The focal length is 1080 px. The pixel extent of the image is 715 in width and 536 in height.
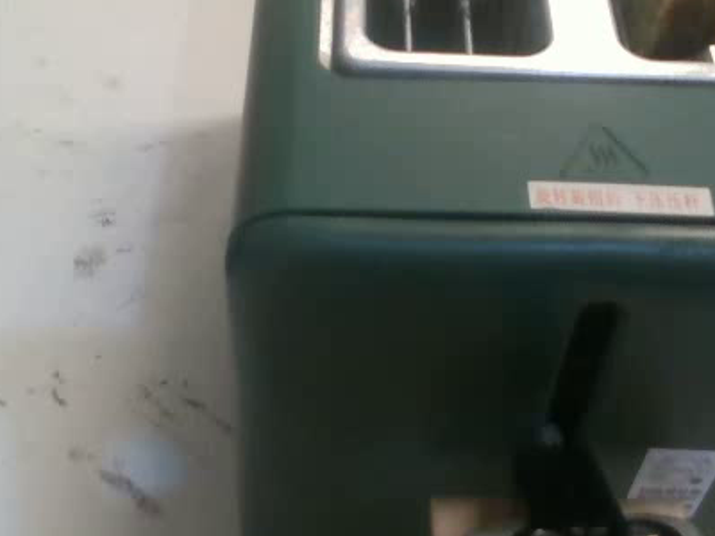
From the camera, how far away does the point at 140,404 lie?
1.090ft

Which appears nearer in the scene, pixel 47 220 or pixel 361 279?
pixel 361 279

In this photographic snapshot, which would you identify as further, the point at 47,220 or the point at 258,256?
the point at 47,220

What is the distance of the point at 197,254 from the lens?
375 millimetres

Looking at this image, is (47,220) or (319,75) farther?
(47,220)

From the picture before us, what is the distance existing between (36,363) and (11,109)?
0.407 feet

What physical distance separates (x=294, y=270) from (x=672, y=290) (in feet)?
0.20

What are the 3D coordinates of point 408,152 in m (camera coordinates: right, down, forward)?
(0.009, -0.019, 0.182)

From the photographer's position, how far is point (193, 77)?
438 millimetres

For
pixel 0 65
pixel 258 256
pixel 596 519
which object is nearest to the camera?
pixel 596 519

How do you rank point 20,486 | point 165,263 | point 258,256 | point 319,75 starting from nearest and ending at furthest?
point 258,256 < point 319,75 < point 20,486 < point 165,263

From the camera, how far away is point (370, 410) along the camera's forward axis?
0.20 meters

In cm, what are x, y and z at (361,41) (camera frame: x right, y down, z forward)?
(0.1, -4.1, 20.0)

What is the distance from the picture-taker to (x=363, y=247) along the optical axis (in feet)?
0.57

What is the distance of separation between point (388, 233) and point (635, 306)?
4.4 centimetres

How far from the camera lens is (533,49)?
21.2cm

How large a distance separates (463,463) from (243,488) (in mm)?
50

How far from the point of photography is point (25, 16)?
0.46 m

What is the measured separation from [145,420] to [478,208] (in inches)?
7.24

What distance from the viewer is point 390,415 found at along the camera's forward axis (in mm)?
203

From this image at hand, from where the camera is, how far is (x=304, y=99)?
19.1 cm

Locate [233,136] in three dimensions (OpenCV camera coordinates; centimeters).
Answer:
(-4.7, -5.0, 41.6)

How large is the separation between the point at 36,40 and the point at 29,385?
0.572ft
